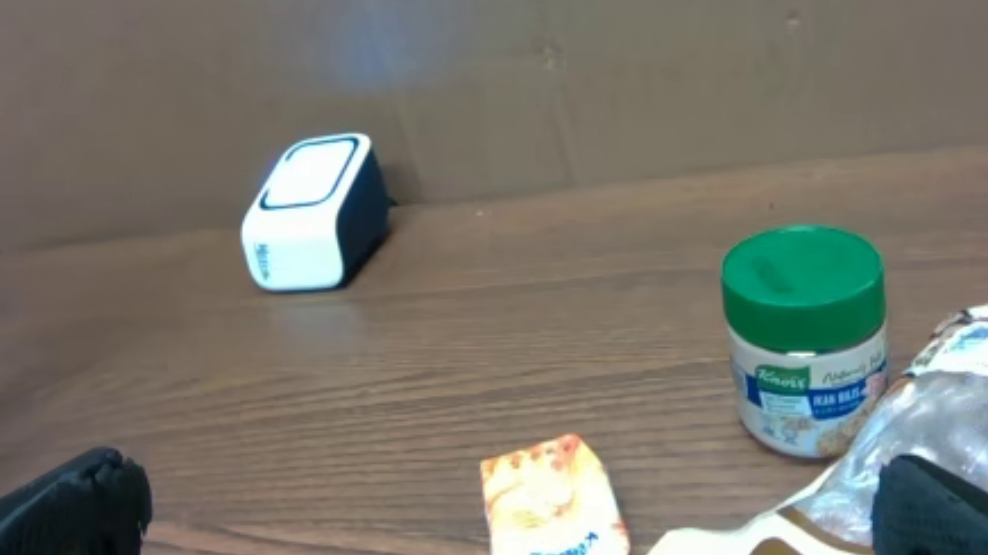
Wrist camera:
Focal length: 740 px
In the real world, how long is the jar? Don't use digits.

ten centimetres

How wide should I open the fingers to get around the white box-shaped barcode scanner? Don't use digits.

twelve centimetres

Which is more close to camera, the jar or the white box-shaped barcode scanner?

the jar

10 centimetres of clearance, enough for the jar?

yes

